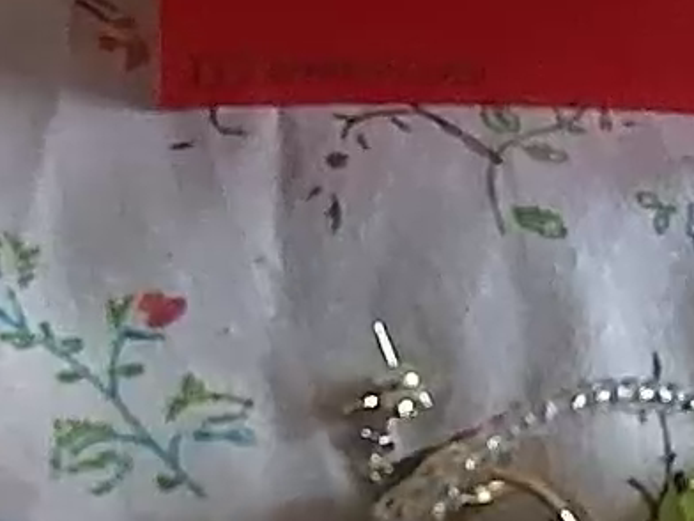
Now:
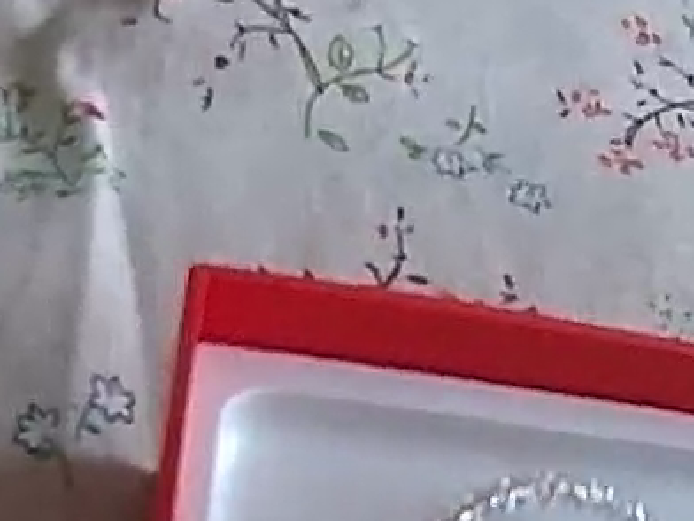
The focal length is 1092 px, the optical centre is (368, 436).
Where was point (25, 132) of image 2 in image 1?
out of view
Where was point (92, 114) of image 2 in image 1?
out of view
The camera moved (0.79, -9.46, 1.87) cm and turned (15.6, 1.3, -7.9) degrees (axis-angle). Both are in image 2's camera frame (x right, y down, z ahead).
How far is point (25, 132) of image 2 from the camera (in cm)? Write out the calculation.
In image 1: out of view, so can't triangulate
Estimated depth: about 21.0 cm
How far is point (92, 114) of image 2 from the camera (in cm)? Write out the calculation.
In image 1: out of view, so can't triangulate
Estimated depth: about 21.2 cm
